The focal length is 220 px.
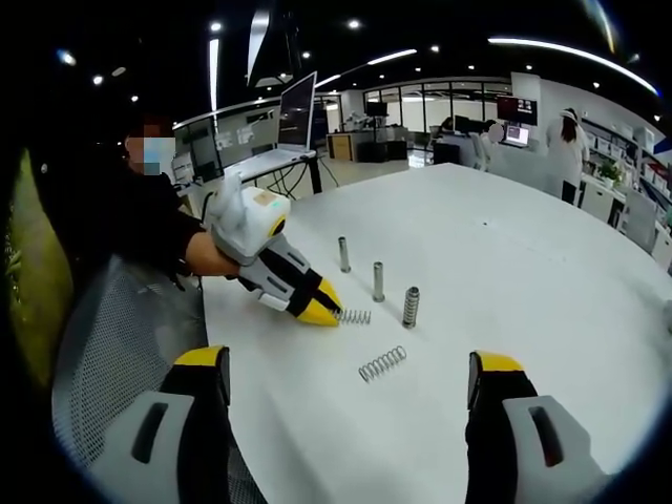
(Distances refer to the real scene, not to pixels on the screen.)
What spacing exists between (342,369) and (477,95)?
21.946ft

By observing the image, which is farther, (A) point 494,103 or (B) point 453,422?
(A) point 494,103

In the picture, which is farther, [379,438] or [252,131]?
[252,131]

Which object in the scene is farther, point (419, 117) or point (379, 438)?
point (419, 117)

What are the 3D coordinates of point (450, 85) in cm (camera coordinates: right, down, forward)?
(282.0, -455.8, 412.3)

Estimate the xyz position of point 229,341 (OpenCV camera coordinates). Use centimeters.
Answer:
(-15.8, 11.6, 25.8)

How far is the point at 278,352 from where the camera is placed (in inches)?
9.57

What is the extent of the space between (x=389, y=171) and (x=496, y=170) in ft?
10.519

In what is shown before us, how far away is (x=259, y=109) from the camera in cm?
456.2

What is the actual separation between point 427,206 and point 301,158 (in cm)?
36.5

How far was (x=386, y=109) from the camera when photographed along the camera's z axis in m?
4.187

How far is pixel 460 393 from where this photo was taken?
0.173 metres

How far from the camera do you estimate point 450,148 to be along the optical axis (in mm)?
3711

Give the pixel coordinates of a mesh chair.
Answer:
(138, 315)

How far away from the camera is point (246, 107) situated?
4432mm

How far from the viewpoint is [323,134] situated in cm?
545.6

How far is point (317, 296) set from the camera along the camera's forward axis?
0.911ft

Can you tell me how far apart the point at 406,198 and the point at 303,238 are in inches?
12.91
